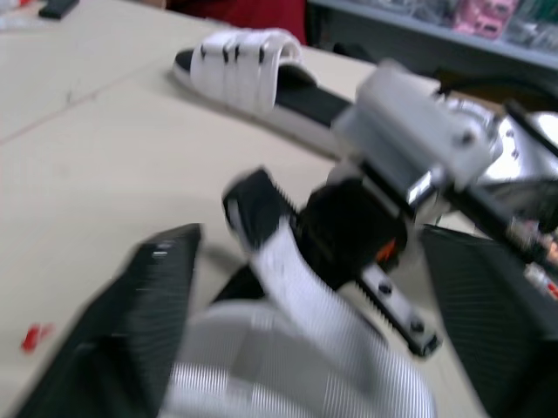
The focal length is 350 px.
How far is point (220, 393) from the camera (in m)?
0.092
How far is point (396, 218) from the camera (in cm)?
14.7
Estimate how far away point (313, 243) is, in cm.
15.9
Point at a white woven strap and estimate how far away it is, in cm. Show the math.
Position in the image: (235, 65)
Endpoints: (250, 29), (252, 113)
Size in the image = √((252 - 250)² + (113 - 29)²) = 84 px
True size ≈ 8.6 cm
Distance from the camera = focal length × true size / size in the image = 350 × 8.6 / 84 = 35.8 cm
